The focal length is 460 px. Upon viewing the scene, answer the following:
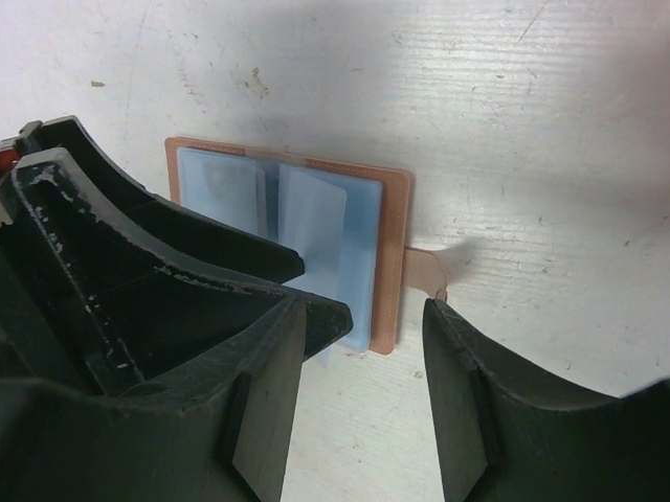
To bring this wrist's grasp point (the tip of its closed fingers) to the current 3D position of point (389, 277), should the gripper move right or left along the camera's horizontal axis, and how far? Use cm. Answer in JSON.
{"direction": "right", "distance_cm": 2.1}

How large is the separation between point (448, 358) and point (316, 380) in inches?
8.49

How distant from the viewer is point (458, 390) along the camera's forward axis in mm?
87

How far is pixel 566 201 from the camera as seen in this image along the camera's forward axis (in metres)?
0.195

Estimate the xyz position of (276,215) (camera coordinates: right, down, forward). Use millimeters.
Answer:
(-33, -20, 265)

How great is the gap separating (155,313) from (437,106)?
0.489 feet

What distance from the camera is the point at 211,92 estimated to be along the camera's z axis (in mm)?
266

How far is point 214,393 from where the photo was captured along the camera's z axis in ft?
0.229

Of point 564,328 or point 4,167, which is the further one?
point 564,328

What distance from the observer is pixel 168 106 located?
28.5 cm

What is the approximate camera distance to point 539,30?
0.179 m

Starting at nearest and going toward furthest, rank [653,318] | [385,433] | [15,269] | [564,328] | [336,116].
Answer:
[15,269] < [653,318] < [564,328] < [336,116] < [385,433]

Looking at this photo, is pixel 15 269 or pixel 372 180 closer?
pixel 15 269

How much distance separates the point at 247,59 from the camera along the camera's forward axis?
24.8cm

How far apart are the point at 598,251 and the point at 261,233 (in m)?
0.181

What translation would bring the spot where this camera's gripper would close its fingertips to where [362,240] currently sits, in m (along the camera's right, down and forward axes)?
(0.006, -0.024, 0.090)

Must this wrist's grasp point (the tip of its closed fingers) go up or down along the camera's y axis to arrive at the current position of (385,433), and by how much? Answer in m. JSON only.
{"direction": "down", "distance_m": 0.099}

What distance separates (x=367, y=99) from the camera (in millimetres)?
224

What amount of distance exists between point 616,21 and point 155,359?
209mm

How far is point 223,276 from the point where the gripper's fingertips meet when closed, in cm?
4.7

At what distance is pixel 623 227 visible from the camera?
18.7 cm

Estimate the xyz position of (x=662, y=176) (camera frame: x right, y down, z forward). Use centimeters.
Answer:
(13.4, -3.1, 17.4)

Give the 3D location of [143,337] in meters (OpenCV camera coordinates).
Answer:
(-0.060, 0.027, 0.148)

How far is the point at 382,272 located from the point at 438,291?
32mm

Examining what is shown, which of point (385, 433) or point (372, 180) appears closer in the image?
point (372, 180)

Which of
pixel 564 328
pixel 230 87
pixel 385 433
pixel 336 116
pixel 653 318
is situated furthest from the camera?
pixel 385 433

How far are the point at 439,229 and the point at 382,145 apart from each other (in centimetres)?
5.1
